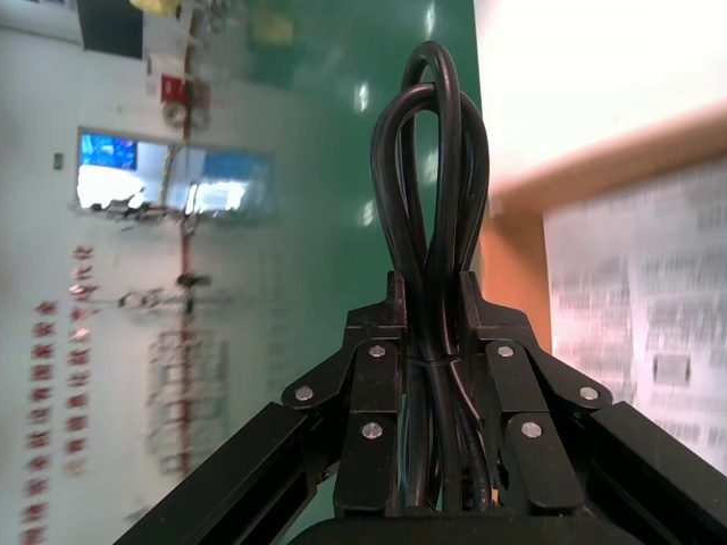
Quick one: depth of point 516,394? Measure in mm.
102 mm
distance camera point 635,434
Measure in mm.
89 mm
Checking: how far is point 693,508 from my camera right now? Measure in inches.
2.9 in
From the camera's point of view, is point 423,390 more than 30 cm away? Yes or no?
No
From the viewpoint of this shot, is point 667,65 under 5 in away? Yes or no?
No
